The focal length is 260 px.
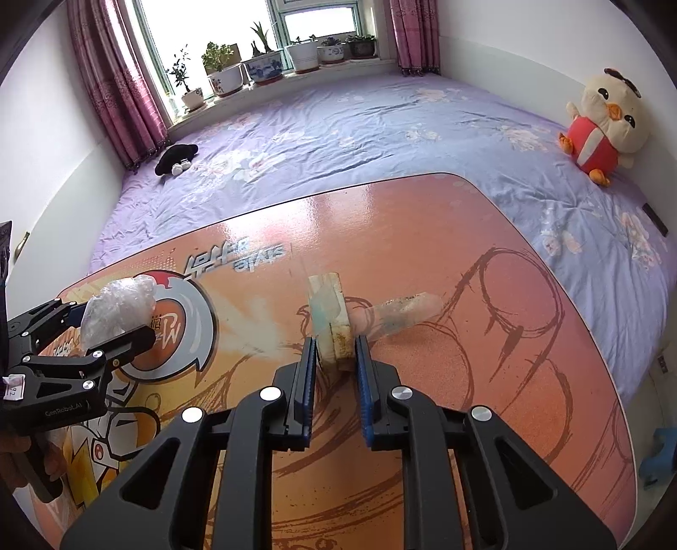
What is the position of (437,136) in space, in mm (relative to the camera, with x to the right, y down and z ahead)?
(356, -506, 786)

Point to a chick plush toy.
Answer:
[605,123]

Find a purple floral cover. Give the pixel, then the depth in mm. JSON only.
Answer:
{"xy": [381, 127], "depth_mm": 869}

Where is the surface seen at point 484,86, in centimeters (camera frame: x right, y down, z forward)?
(87.5, -114.1, 105.0)

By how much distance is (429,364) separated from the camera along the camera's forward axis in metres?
0.121

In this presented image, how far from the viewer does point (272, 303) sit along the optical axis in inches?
6.24

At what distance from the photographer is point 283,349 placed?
0.137 meters

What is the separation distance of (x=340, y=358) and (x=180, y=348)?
0.357 feet

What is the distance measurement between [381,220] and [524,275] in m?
0.115

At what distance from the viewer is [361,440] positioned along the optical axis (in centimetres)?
10.3

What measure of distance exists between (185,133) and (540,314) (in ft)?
5.712

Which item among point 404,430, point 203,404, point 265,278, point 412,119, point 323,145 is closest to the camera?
point 404,430

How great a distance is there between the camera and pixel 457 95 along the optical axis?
1060 mm

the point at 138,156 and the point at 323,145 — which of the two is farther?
the point at 138,156

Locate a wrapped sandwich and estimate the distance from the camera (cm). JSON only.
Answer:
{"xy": [330, 317], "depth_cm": 13.3}

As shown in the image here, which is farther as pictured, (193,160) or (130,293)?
(193,160)

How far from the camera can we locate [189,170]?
36.59 inches

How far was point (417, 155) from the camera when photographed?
713 millimetres

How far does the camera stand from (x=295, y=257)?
18.1 cm

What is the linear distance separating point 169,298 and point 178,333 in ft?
0.128
